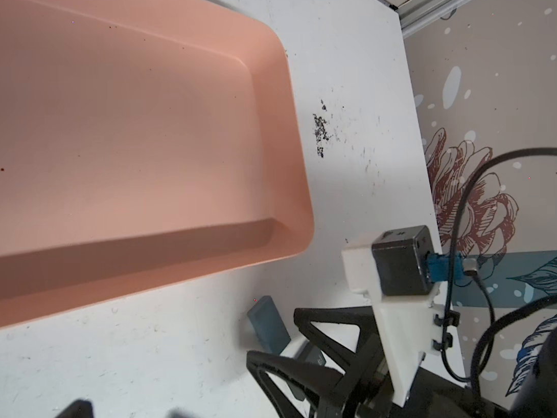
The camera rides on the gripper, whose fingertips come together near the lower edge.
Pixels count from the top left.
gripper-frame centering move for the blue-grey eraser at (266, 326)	right 0.7 cm, down 12.1 cm
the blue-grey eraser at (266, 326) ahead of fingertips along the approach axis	16.2 cm
